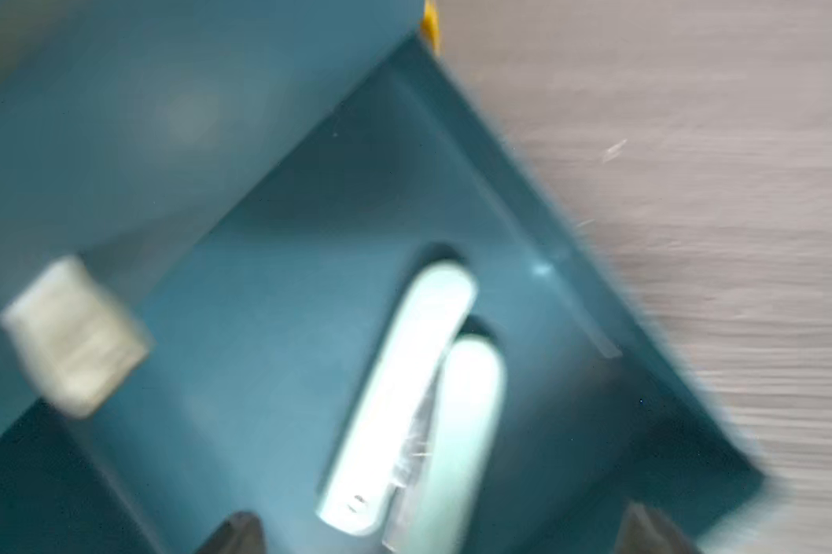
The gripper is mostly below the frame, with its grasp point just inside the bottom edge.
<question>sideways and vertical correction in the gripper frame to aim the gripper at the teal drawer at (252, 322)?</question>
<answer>left by 6.9 cm; down by 2.8 cm</answer>
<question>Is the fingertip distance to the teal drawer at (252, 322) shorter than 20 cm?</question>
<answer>yes</answer>
